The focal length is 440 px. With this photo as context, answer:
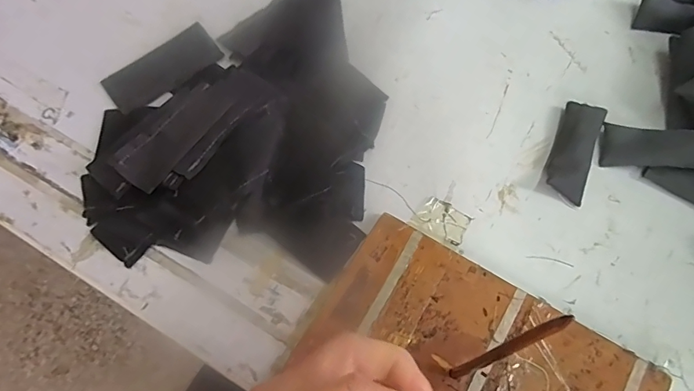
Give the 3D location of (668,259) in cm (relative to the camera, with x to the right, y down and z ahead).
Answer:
(29.4, 5.8, 37.4)

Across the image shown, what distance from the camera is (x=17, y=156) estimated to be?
461 mm

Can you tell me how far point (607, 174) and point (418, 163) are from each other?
0.186 meters

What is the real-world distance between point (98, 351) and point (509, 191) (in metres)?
1.112

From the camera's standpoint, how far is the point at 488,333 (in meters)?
0.352

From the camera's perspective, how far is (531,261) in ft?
1.260

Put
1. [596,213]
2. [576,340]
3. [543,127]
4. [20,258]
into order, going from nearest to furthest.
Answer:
[576,340] → [596,213] → [543,127] → [20,258]

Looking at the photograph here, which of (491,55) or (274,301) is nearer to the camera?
(274,301)

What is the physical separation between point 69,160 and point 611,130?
1.720 feet

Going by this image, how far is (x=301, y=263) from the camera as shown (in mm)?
392

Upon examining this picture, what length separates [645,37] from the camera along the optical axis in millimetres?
472

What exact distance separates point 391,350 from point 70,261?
33.9 centimetres

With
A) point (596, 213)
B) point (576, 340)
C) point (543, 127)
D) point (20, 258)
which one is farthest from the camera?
point (20, 258)

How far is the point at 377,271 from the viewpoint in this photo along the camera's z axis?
379mm

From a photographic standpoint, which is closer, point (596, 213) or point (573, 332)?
point (573, 332)

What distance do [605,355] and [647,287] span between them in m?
0.081

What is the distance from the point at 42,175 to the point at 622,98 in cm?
58.3

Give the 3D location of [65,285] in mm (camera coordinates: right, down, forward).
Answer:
(-713, 233, 1226)

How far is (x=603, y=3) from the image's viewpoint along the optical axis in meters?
0.495

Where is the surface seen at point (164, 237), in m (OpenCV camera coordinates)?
(-0.154, 0.037, 0.401)

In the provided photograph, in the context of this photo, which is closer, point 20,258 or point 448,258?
point 448,258

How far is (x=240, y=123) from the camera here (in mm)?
412

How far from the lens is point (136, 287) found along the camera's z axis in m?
0.400
